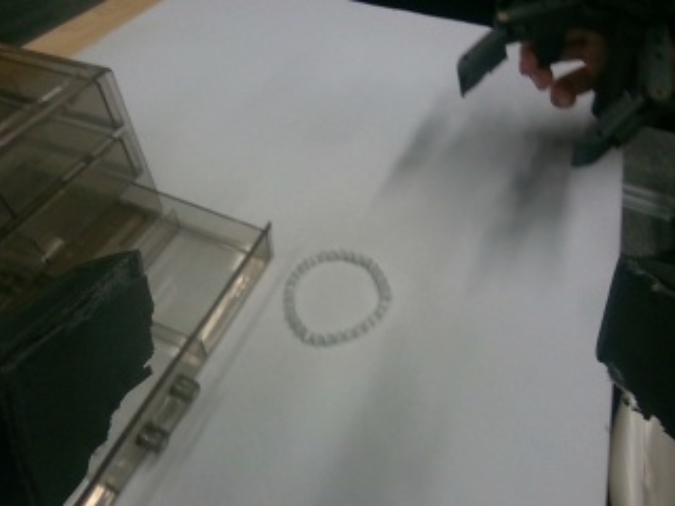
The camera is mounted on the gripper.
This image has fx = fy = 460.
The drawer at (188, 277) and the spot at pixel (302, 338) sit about eight centimetres from each other.
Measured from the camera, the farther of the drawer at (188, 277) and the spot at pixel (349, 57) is the spot at pixel (349, 57).
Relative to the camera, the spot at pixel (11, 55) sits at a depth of twenty-four centimetres.
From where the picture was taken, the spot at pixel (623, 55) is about twenty-five centimetres away.
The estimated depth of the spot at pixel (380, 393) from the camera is twenty-three centimetres.
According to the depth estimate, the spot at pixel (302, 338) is twenty-five centimetres from the camera.
